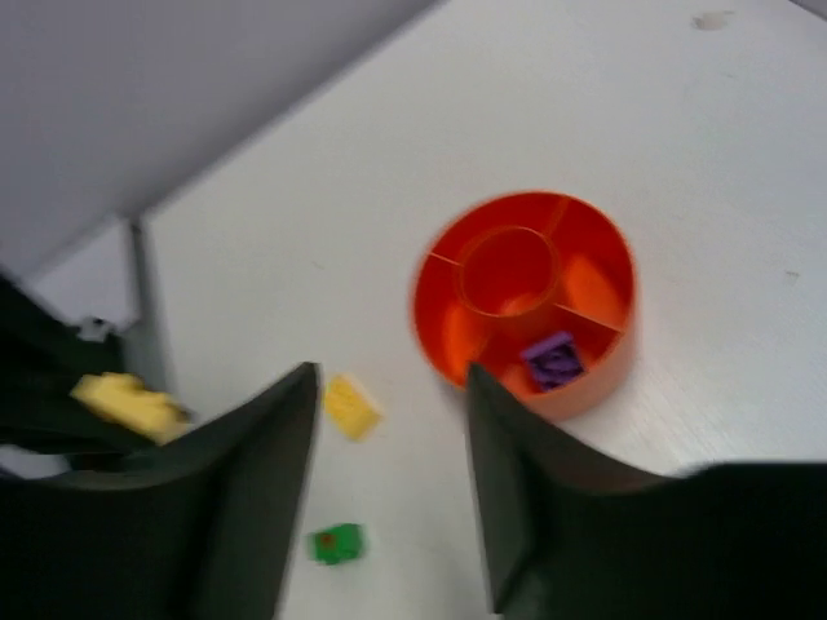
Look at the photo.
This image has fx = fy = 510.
Would light from a torch held at the purple lego near column 552, row 361 have to travel left or right across the picture to reach the green brick near column 340, row 543? left
Moving the purple lego near column 552, row 361 only sideways to close the gap with the green brick near column 340, row 543, does it go right or left? left
Printing this photo line by line beginning at the top, would the green brick near column 340, row 543 start printing earlier than the yellow brick near column 352, row 410? no
